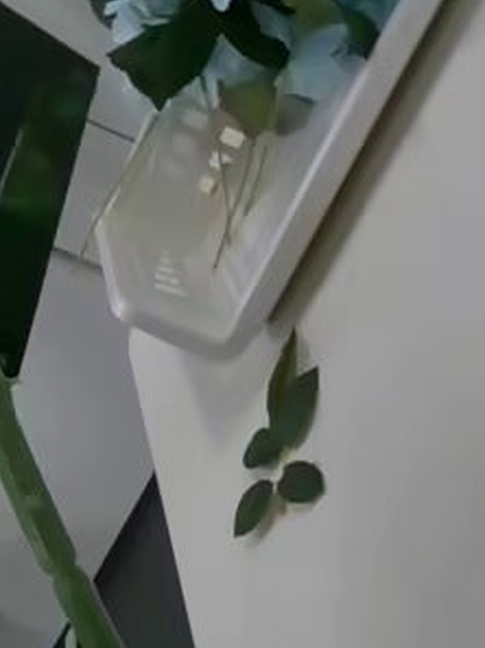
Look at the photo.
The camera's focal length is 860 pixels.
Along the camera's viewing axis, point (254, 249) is 750 millimetres out.
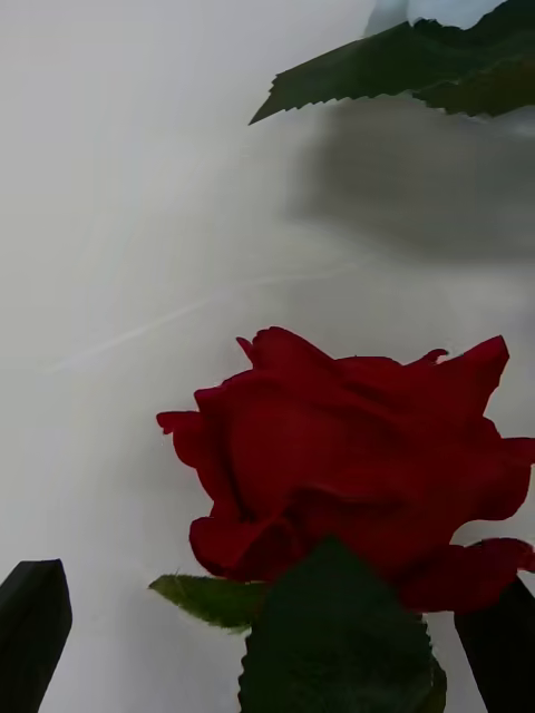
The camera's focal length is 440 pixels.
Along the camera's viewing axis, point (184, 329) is 154 millimetres out.
